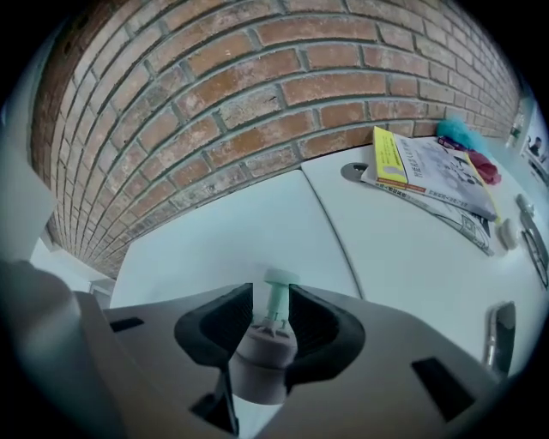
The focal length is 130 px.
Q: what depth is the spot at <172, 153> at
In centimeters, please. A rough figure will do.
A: Around 22 centimeters.
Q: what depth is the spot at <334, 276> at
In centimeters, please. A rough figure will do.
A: Around 14 centimeters.
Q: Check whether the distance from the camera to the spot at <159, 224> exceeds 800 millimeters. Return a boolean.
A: False
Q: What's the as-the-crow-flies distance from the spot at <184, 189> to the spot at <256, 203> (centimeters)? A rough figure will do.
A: Around 20 centimeters.
